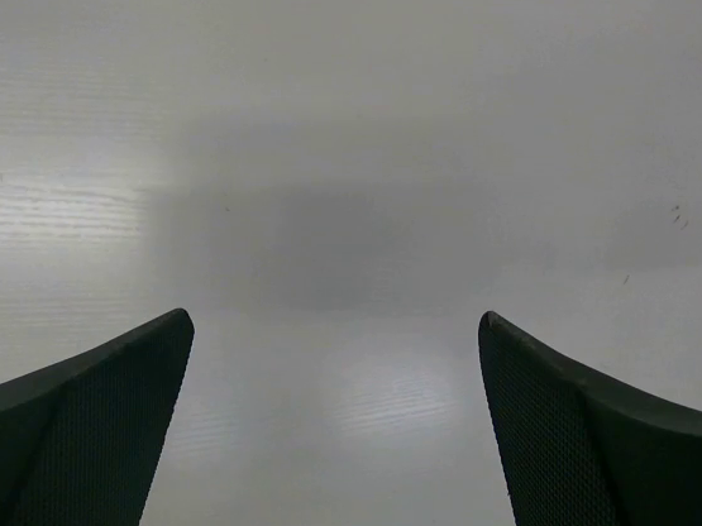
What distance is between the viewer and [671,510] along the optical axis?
6.0cm

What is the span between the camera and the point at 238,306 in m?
0.37

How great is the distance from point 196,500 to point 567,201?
396 millimetres

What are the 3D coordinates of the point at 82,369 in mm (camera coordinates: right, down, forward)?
(-52, 21, 96)

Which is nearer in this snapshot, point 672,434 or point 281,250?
point 672,434

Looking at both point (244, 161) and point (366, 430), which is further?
point (366, 430)

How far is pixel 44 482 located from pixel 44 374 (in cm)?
2.3

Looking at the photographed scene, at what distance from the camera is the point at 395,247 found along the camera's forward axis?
39.7cm

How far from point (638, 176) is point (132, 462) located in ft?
1.61

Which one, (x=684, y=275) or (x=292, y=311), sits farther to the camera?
(x=684, y=275)

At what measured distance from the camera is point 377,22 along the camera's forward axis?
0.36 meters

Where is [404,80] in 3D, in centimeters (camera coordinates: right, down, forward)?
(4.1, -14.0, 37.8)

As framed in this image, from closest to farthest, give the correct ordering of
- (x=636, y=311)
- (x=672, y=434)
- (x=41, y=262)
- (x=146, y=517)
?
(x=672, y=434) → (x=41, y=262) → (x=146, y=517) → (x=636, y=311)

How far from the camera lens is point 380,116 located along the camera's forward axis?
1.236 feet

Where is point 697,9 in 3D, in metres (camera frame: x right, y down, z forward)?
(0.320, -0.234, 0.453)

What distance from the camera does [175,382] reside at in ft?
0.45

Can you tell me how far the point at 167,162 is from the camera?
33.7 centimetres

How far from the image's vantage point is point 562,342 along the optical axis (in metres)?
0.46

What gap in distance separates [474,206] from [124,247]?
271mm

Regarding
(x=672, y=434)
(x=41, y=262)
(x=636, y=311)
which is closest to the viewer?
(x=672, y=434)

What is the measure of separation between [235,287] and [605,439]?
12.38 inches

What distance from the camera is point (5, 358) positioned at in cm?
32.4

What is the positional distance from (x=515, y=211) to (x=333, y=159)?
0.549 ft
